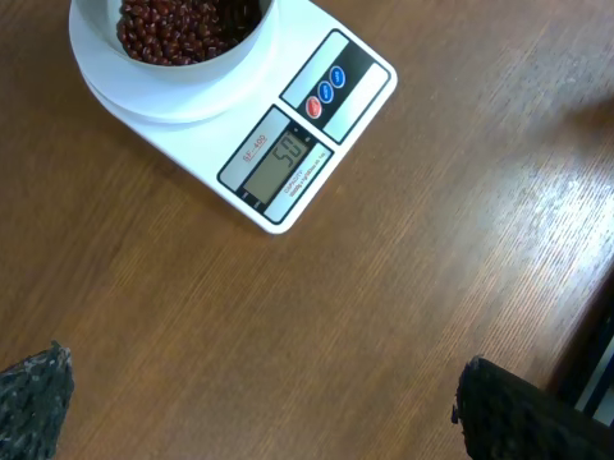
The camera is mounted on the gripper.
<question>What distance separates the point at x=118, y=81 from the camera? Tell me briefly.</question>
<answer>Close to 256 mm.</answer>
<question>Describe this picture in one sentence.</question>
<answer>A white digital kitchen scale holding a bowl of dark red beans sits on a brown wooden surface, with dark gripper tips at the lower corners.</answer>
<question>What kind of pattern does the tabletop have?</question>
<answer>It has a streaky wood grain running diagonally across it.</answer>
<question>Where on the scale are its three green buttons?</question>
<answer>None are green; two are blue and one is red.</answer>
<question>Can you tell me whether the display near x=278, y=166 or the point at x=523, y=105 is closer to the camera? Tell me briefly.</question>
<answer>I'd say the display near x=278, y=166.</answer>
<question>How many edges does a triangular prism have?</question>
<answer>A triangular prism has nine edges.</answer>
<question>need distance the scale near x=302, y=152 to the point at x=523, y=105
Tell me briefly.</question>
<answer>Somewhere around 181 mm.</answer>
